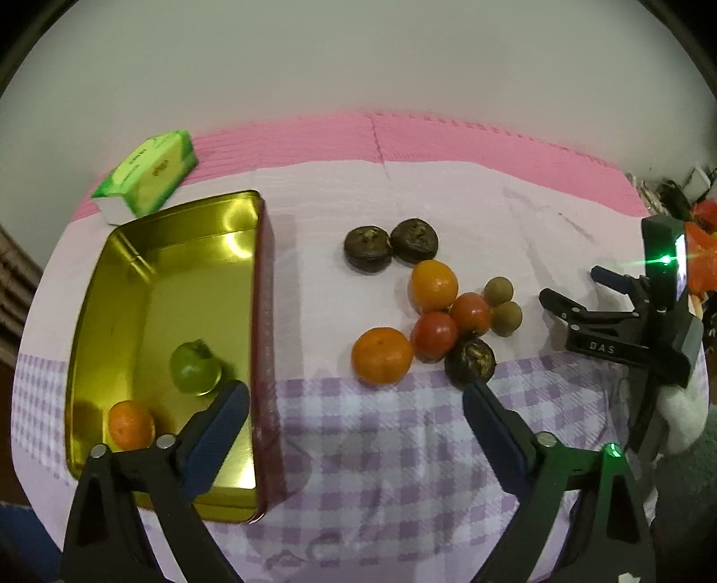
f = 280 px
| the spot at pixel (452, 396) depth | 179 millimeters. |
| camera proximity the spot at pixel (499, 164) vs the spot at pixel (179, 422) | The spot at pixel (179, 422). |
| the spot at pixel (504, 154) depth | 334 millimeters. |
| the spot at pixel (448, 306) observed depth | 193 millimeters. |
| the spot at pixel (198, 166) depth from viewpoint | 310 millimeters. |
